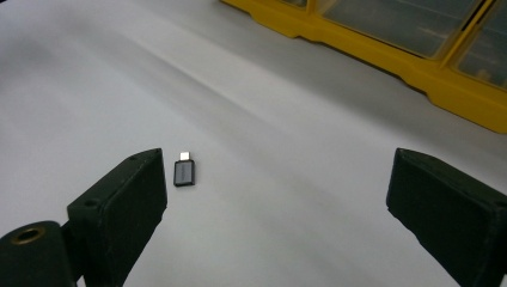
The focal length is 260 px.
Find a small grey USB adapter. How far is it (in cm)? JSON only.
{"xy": [185, 164], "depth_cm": 18.9}
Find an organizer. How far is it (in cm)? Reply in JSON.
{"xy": [433, 41], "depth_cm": 19.2}
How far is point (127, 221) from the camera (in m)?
0.069
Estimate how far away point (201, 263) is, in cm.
15.9
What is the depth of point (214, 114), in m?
0.219
